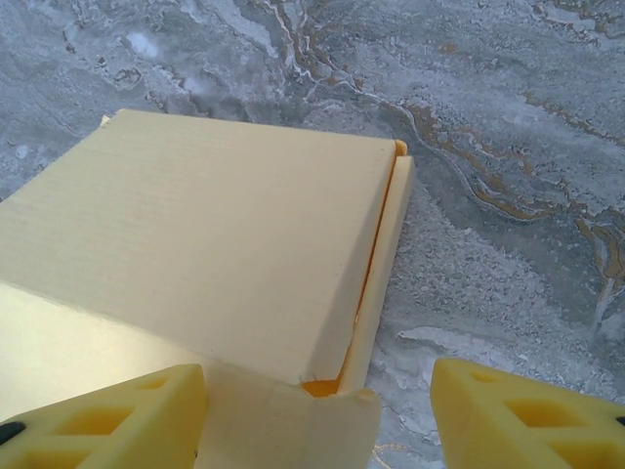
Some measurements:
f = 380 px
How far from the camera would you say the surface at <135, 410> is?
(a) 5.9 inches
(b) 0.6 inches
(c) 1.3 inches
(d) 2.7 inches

(d) 2.7 inches

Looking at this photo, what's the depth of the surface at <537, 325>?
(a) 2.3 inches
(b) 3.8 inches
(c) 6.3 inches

(c) 6.3 inches

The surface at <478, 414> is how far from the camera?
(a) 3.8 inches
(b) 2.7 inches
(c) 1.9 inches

(b) 2.7 inches

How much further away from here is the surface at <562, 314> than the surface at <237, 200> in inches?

0.9 inches

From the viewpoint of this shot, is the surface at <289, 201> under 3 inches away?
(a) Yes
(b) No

(b) No

